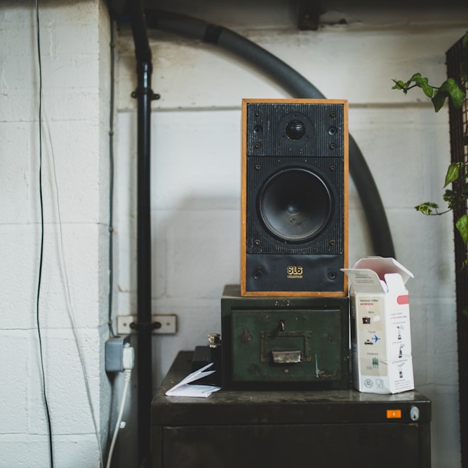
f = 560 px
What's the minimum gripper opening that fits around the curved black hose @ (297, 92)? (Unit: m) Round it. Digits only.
0.05
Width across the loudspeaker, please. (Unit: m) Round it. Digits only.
0.19
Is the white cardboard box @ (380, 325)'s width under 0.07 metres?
no
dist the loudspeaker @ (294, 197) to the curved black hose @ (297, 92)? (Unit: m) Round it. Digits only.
0.40
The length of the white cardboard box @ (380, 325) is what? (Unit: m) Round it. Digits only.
0.24
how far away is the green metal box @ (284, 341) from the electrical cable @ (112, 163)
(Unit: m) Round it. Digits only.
0.62
